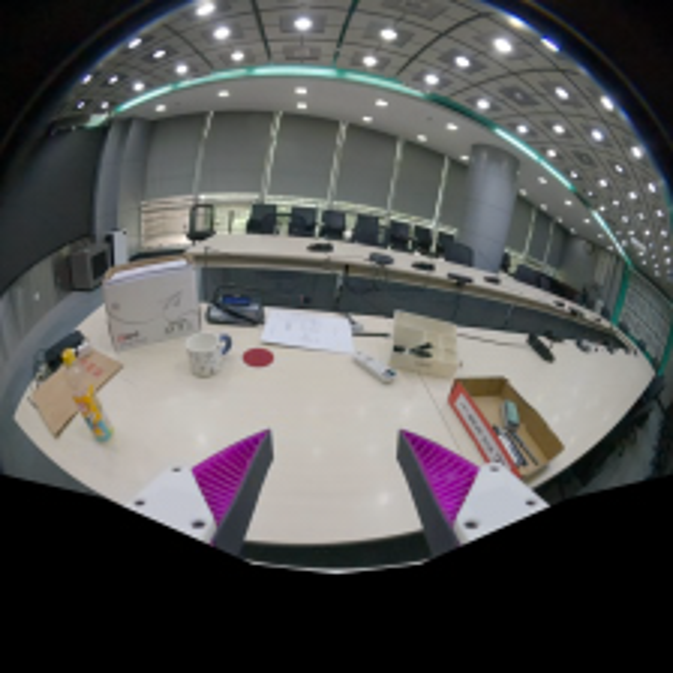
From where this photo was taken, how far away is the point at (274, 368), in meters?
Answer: Approximately 0.695 meters
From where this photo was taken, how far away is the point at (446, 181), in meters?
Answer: Approximately 5.351 meters
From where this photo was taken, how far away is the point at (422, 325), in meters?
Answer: Approximately 0.859 meters
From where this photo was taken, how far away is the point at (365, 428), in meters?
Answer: Approximately 0.555 meters
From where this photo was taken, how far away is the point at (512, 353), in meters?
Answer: Approximately 1.007 meters
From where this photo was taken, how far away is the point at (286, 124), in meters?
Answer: Approximately 3.842 meters
